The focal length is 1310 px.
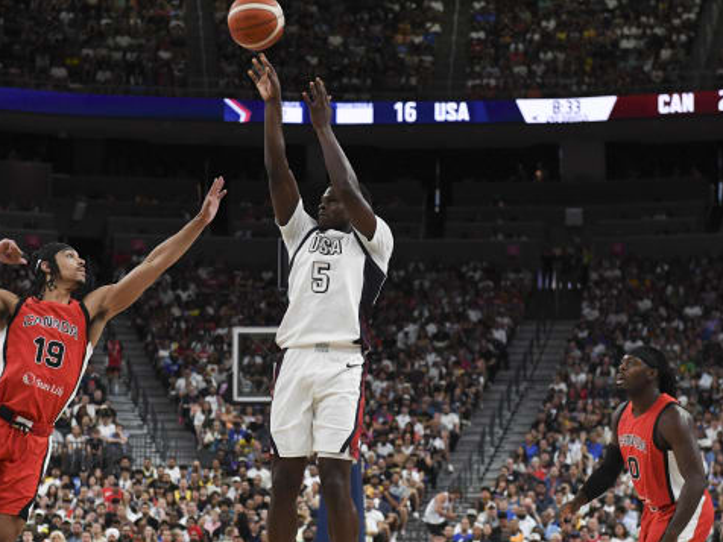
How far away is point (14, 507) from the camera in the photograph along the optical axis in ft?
24.9

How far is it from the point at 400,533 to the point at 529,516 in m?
2.27

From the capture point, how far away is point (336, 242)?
7681mm

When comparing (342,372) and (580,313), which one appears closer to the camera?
(342,372)

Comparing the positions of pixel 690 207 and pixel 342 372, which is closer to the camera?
pixel 342 372

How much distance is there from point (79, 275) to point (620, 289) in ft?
87.6

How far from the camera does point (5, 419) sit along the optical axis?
24.9 ft

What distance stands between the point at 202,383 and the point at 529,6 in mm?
15623

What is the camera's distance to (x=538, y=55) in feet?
118

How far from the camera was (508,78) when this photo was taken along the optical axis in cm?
3534

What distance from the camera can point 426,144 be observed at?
38947 millimetres

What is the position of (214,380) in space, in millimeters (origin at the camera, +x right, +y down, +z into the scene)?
(-3178, 2372, 28287)

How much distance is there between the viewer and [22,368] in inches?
300

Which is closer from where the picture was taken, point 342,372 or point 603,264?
point 342,372

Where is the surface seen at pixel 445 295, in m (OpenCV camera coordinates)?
(2.14, 0.62, 33.38)

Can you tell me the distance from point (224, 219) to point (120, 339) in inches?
260

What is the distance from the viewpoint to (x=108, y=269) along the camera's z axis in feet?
116

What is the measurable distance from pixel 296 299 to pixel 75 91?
27.3 meters

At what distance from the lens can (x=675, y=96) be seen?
3339 cm

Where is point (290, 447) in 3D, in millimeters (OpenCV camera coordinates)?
(-400, 998, 7395)

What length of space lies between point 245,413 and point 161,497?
4770mm
